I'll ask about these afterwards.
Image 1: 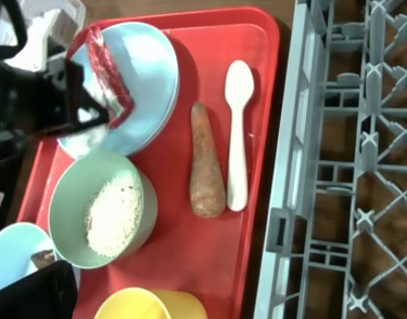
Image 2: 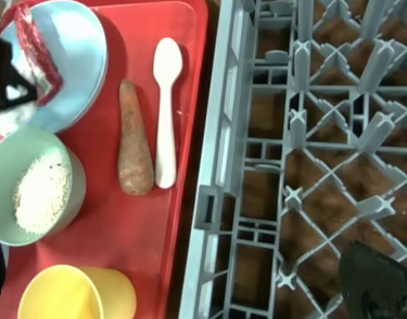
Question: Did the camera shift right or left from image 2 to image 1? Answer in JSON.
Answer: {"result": "left"}

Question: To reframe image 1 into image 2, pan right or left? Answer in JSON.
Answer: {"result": "right"}

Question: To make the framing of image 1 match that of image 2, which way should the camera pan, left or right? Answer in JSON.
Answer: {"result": "right"}

